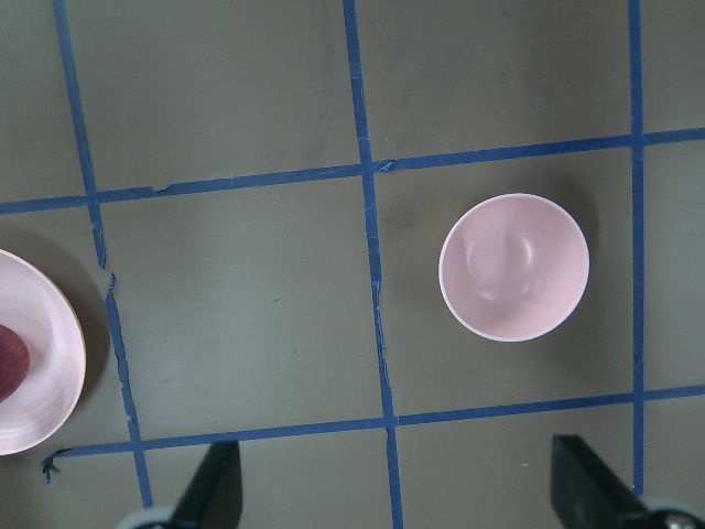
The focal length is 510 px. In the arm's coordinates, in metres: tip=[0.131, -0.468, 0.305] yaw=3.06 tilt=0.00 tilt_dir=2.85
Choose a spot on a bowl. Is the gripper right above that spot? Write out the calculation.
Bowl: at (514, 258)
Going straight down, the gripper lands at: (369, 294)
Gap right in the image ≈ 0.128 m
Gap up in the image ≈ 0.031 m
Image right, in the arm's axes = (cos(yaw), sin(yaw)) = (cos(3.06), sin(3.06)) = (-0.997, 0.082)
Image up, in the arm's axes = (-sin(yaw), cos(yaw)) = (-0.082, -0.997)
Move = gap right · image right + gap up · image up = 0.128 · (-0.997, 0.082) + 0.031 · (-0.082, -0.997) = (-0.130, -0.020) m
Goal = tip + move = (0.131, -0.468) + (-0.130, -0.020) = (0.001, -0.488) m
Distance to move = √((-0.130)² + (-0.020)²) = 0.132 m
Lined up (within 0.02 m)? 0.132 ≥ 0.02, so no
